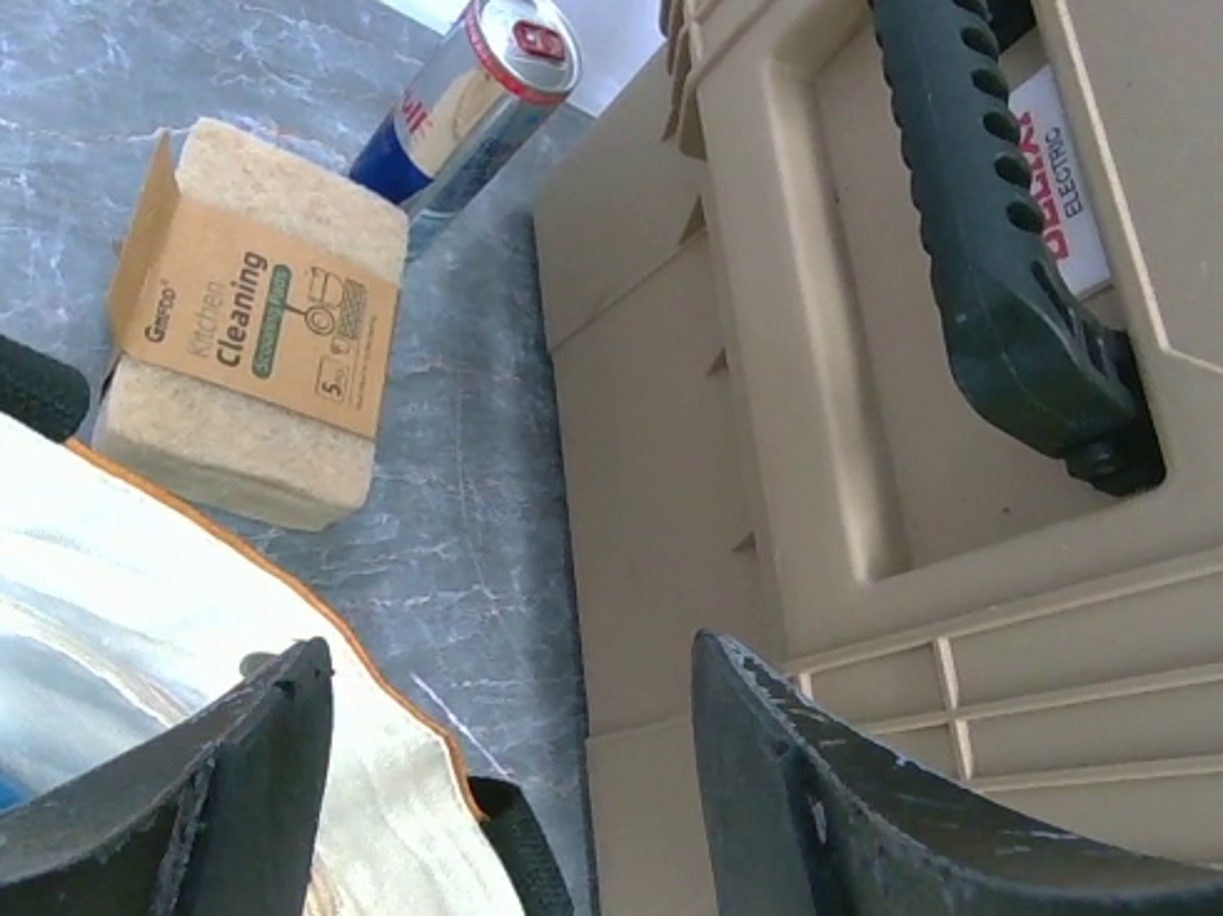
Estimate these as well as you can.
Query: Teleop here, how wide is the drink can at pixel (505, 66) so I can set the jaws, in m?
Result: 0.05 m
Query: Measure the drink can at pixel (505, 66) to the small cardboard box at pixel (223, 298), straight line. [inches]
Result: 6 in
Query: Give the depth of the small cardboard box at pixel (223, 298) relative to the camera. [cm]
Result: 37 cm
